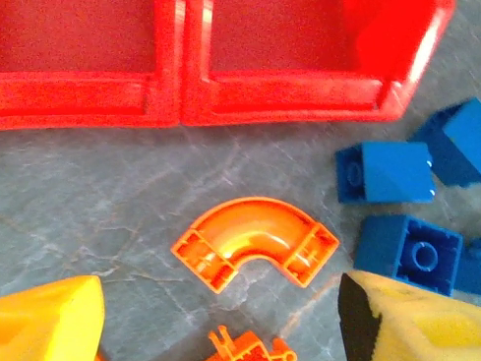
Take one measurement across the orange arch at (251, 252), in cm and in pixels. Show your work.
Real span ≈ 6.2 cm
Opposite edges: (215, 293), (293, 206)
Span in the image = sqrt((293 - 215)^2 + (293 - 206)^2) = 117 px
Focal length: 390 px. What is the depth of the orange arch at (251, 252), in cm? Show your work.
Distance = focal length * real span / span in the image = 390 * 6.2 / 117 = 20.7 cm
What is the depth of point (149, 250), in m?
0.208
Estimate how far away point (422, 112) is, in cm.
24.9
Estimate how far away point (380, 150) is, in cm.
20.4
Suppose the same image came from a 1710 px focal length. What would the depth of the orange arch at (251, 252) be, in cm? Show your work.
Distance = focal length * real span / span in the image = 1710 * 6.2 / 117 = 90.6 cm
